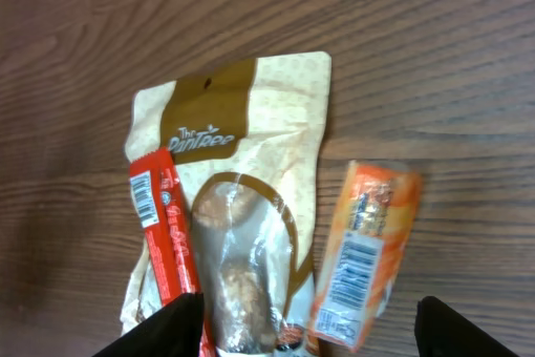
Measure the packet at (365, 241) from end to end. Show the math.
Actual size ≈ 7.4 cm
Opposite edges: (334, 342), (389, 165)
Size in pixels = √((389 − 334)² + (342 − 165)²) = 185 px
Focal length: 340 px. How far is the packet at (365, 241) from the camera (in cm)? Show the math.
Distance from the camera = focal length × actual size ÷ size in pixels = 340 × 7.4 ÷ 185 = 13.6 cm
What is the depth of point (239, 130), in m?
0.188
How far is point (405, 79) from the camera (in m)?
0.174
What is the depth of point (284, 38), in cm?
20.2
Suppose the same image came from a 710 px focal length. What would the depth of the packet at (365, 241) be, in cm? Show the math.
Distance from the camera = focal length × actual size ÷ size in pixels = 710 × 7.4 ÷ 185 = 28.4 cm
